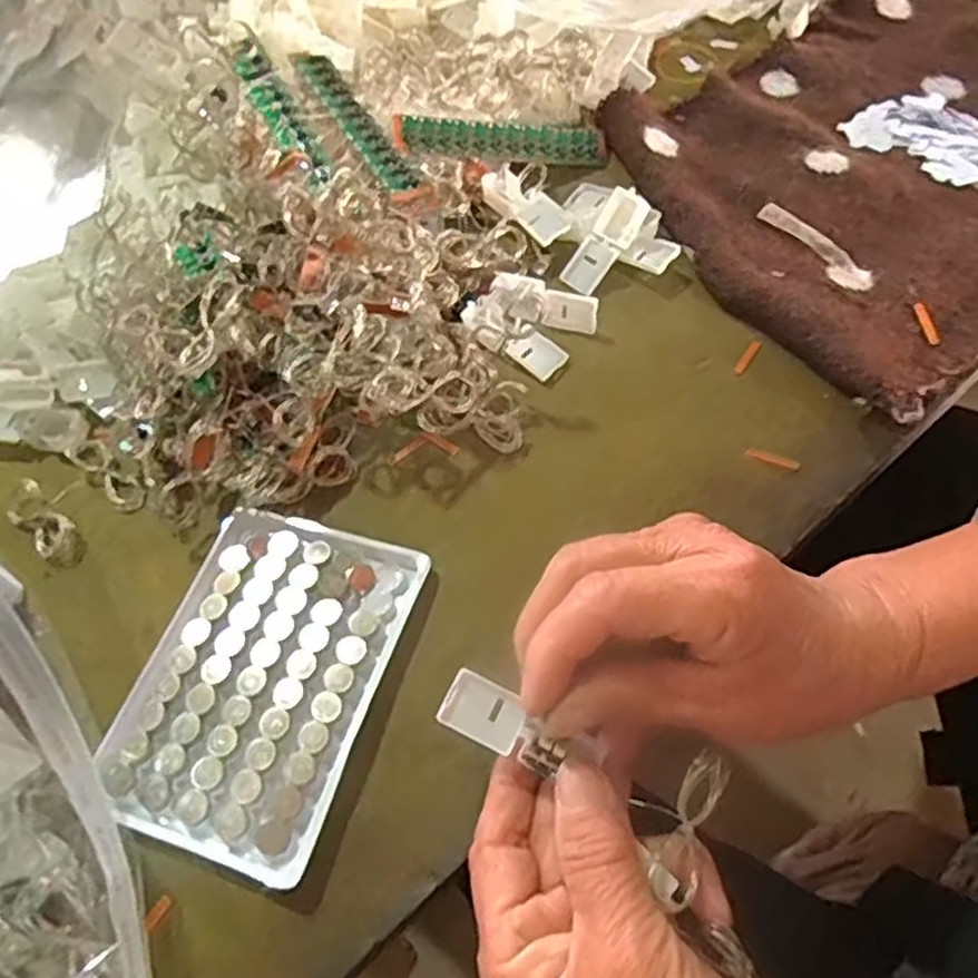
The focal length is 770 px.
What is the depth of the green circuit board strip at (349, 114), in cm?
40.1
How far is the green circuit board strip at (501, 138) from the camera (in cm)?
43.8
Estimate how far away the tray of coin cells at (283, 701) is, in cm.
29.9
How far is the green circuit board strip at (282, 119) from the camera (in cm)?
39.9
